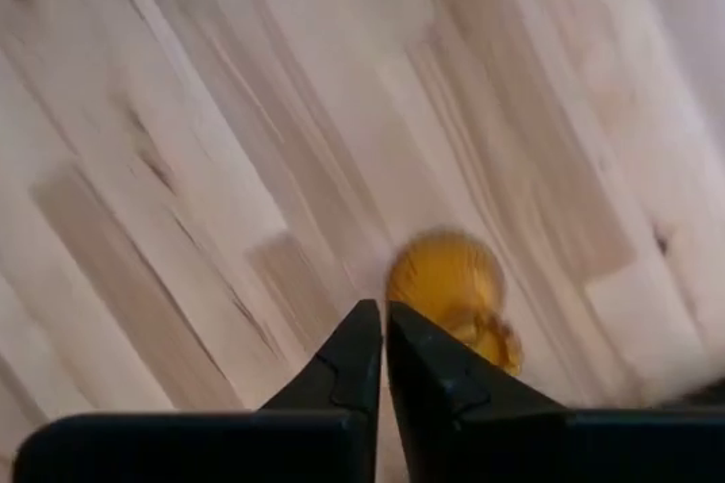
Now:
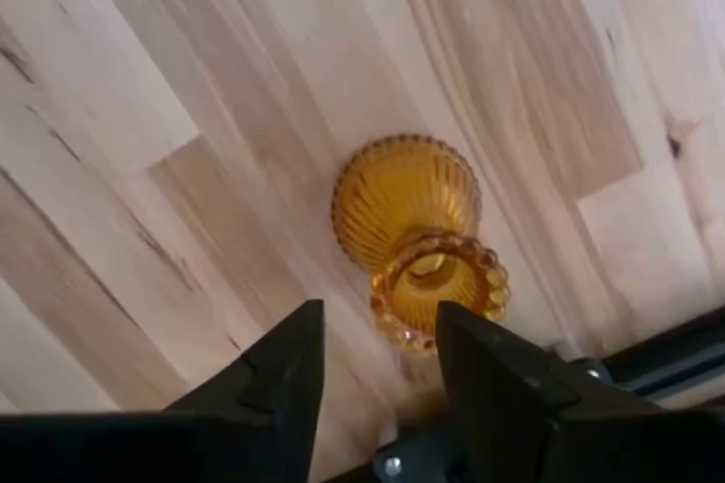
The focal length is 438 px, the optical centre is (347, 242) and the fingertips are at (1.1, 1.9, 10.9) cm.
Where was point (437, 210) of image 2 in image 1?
[471, 291]
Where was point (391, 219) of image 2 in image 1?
[435, 298]
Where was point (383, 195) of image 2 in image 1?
[429, 279]
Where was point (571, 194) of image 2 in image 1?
[579, 280]
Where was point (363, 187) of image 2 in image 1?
[413, 273]
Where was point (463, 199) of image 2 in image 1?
[489, 281]
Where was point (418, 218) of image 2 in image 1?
[457, 298]
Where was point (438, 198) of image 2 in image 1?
[471, 282]
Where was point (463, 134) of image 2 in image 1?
[488, 230]
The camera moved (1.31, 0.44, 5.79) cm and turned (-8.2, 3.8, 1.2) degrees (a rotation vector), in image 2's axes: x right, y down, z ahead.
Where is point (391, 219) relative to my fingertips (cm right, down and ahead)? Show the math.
Same point in image 1: (435, 298)
Lens distortion: small
Corrected for the turn = (435, 298) rotated by (8.2, -3.8, -1.2) degrees = (405, 233)
Parallax in x = 405 - 391 = 14 px
Pixels from centre = 405 - 347 = 58 px
Depth = (focal length × move right - pixels from centre × move ahead) / parallax = (438 × 1.31 - 58 × 5.79) / 14 = (573.78 - 335.82) / 14 = 237.96 / 14 = 17.0 cm
Right of the camera = (x - centre x) × depth / focal length = (391 - 347) × 17.0 / 438 = 1.7 cm
Down from the camera = (y - centre y) × depth / focal length = (219 - 242) × 17.0 / 438 = -0.9 cm
Offset = (right, down, depth) - fingertips = (1.7, -0.9, 17.0) - (1.1, 1.9, 10.9) = (0.6, -2.8, 6.1) cm
Is that point where the fingertips would close? no
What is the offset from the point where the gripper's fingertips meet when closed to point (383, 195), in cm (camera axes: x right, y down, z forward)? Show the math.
Same point in image 1: (429, 279)
Lens distortion: small
Corrected for the turn = (429, 279) rotated by (8.2, -3.8, -1.2) degrees = (399, 215)
Parallax in y = 215 - 195 = 20 px
Pixels from centre = 215 - 242 = -27 px
Depth = (focal length × move down - pixels from centre × move ahead) / parallax = (438 × 0.44 - (-27) × 5.79) / 20 = (192.72 - (-156.33)) / 20 = 349.05 / 20 = 17.5 cm
Right of the camera = (x - centre x) × depth / focal length = (383 - 347) × 17.5 / 438 = 1.4 cm
Down from the camera = (y - centre y) × depth / focal length = (195 - 242) × 17.5 / 438 = -1.9 cm
Offset = (right, down, depth) - fingertips = (1.4, -1.9, 17.5) - (1.1, 1.9, 10.9) = (0.3, -3.8, 6.6) cm
Is that point where the fingertips would close? no
